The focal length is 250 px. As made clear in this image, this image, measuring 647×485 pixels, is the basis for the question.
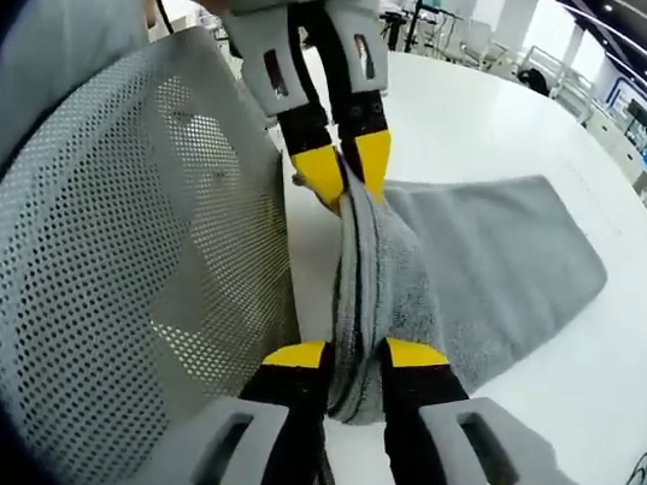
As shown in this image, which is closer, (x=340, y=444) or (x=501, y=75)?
(x=340, y=444)

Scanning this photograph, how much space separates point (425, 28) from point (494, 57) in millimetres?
1754

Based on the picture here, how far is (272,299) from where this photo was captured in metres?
0.178

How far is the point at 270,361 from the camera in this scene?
0.090m

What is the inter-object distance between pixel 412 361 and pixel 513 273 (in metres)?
0.180

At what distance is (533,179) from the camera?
0.274 m

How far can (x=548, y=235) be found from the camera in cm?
22.0

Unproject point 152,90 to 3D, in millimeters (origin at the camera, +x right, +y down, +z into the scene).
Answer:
(-114, -94, 115)

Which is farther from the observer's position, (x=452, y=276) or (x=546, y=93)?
(x=546, y=93)

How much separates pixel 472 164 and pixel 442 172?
0.061m

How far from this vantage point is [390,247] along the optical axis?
125 mm

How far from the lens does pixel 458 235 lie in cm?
21.3

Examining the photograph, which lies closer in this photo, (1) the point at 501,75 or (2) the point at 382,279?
(2) the point at 382,279

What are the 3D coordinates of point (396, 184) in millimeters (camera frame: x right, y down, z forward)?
(73, -58, 244)

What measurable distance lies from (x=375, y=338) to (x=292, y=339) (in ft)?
0.259

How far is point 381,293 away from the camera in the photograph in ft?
0.372

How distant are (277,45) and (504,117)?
1.714ft

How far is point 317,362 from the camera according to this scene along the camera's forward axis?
0.296 ft

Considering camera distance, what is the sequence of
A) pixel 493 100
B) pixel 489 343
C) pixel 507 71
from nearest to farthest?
pixel 489 343 → pixel 493 100 → pixel 507 71

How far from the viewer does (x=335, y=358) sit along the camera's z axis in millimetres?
109

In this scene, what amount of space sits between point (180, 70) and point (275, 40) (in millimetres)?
95

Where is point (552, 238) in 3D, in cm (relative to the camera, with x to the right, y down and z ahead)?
(27.3, 0.0, 21.7)

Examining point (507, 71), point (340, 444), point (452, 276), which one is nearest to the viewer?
point (340, 444)
